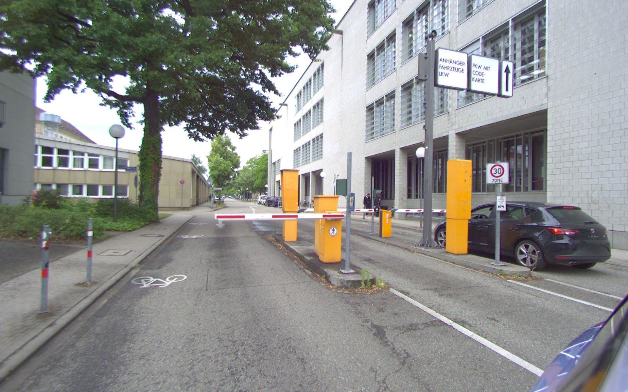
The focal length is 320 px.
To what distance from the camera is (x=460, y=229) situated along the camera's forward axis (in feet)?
25.7

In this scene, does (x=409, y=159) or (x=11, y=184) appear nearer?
(x=11, y=184)

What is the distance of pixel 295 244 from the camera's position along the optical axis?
8.98 m

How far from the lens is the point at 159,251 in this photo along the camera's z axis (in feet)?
28.0

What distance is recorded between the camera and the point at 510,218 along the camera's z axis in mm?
7504

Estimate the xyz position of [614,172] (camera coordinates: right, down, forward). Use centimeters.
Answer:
(946, -58, 1007)

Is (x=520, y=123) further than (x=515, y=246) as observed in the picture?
Yes

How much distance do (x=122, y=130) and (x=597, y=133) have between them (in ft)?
55.1

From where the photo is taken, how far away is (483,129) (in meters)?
16.3

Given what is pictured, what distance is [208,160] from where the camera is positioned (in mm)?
47255

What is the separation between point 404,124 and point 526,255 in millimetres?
16210

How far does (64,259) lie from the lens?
6.75 m

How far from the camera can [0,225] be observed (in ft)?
27.9

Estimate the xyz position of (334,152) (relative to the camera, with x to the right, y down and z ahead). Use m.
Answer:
(2.61, -4.10, 34.31)

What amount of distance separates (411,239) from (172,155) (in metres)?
27.7

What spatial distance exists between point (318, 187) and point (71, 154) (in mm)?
29872

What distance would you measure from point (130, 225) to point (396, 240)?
9.84 metres

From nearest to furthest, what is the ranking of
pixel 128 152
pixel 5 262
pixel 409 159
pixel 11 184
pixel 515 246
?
pixel 5 262 → pixel 515 246 → pixel 11 184 → pixel 409 159 → pixel 128 152

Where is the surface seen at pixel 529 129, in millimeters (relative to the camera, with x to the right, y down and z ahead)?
(10622, -2928, 15730)

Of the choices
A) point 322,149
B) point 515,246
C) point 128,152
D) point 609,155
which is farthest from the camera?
point 322,149

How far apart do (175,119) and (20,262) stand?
57.3 ft

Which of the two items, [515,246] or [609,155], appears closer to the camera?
[515,246]

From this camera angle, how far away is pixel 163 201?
3237 cm
